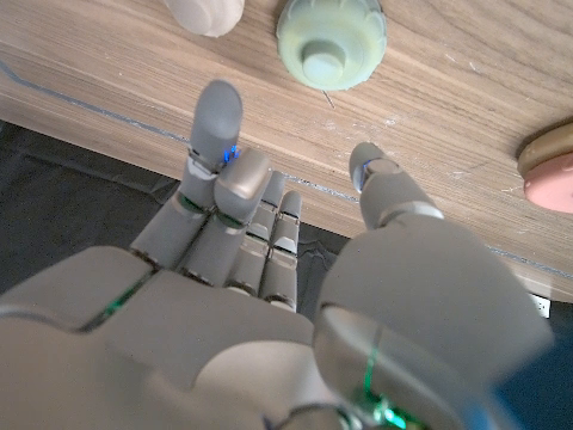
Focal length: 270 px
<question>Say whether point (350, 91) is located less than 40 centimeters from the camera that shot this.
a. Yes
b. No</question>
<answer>a</answer>
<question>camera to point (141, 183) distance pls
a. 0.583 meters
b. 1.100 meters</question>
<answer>a</answer>
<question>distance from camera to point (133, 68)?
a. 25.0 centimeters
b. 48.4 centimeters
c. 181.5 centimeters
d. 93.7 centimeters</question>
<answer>a</answer>
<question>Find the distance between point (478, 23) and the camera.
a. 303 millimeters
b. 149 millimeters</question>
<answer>b</answer>
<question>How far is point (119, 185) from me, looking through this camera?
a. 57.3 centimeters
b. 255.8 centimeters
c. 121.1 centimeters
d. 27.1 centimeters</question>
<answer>a</answer>
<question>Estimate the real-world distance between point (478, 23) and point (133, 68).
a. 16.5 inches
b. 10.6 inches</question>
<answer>b</answer>
